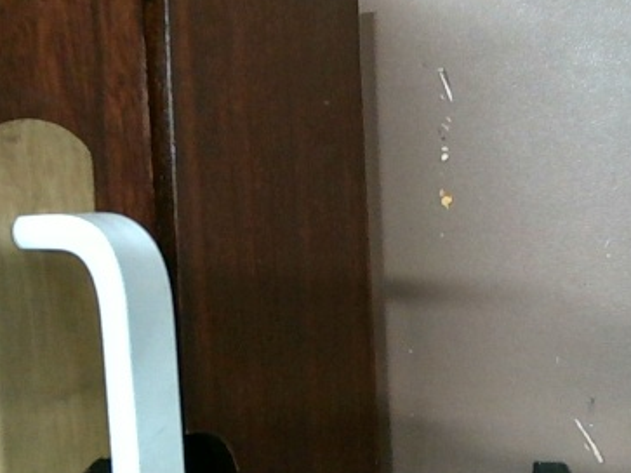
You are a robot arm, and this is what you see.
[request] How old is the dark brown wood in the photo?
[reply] The photo doesn't show how old the wood is, so I can't tell.
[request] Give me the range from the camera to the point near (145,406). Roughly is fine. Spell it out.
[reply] fourteen centimetres
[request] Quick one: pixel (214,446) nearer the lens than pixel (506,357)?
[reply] yep
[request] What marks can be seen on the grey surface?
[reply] Small chips and scratches
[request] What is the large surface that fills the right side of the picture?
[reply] It looks like a plain grey wall.
